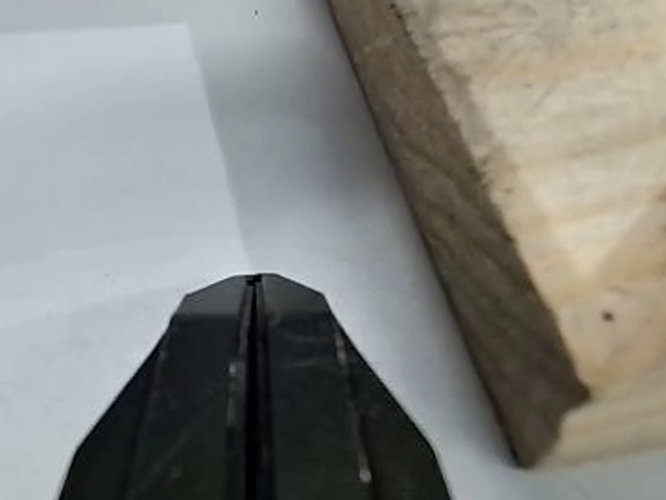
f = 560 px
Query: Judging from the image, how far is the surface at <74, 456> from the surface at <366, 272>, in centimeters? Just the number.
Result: 5.5
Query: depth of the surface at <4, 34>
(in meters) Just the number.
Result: 0.126
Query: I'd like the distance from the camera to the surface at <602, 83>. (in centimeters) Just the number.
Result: 9.3
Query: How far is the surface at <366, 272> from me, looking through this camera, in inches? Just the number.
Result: 3.9
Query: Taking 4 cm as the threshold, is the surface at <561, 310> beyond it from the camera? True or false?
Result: True
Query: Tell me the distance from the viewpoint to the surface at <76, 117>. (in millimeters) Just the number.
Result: 113
